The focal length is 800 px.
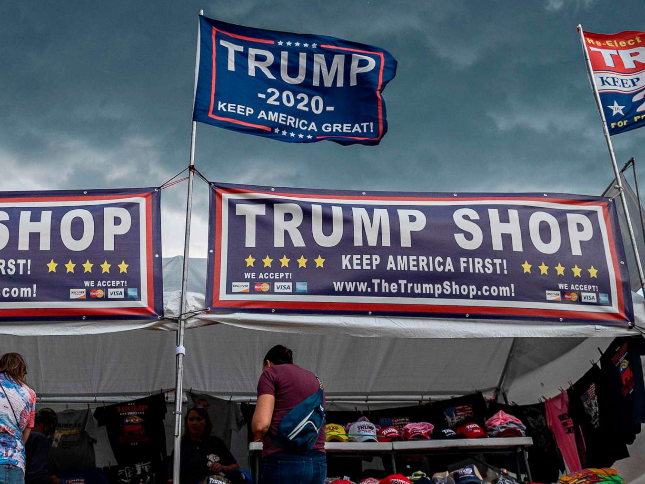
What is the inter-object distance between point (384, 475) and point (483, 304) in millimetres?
2985

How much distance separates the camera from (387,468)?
8.67 metres

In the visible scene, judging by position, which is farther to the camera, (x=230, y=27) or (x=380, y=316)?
(x=230, y=27)

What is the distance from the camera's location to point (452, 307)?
6331 millimetres

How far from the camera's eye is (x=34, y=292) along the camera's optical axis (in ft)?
19.5

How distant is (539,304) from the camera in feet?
21.1

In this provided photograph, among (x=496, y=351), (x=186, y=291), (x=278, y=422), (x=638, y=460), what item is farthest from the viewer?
(x=496, y=351)

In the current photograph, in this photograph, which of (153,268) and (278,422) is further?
(153,268)

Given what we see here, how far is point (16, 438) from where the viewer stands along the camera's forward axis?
15.8 ft

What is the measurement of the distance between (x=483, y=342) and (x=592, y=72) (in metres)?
3.16

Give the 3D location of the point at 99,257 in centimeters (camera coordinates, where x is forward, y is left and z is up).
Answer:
(607, 173, -12)

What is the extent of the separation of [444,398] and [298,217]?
417 centimetres

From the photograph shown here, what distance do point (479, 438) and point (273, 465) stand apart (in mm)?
2402

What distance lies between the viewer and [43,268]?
6.02 meters

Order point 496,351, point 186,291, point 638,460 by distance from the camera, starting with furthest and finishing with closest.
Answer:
point 496,351 → point 638,460 → point 186,291

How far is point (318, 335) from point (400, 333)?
3.08 meters

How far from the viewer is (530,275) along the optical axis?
6514 mm

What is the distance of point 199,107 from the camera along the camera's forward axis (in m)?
6.97

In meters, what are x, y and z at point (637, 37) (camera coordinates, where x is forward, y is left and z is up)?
(8.11, -3.07, 2.00)

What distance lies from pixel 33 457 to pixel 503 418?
158 inches

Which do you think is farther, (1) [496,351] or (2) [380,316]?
(1) [496,351]

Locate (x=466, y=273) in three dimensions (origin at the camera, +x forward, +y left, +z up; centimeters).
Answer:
(645, -113, -25)

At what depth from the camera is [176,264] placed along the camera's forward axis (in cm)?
666
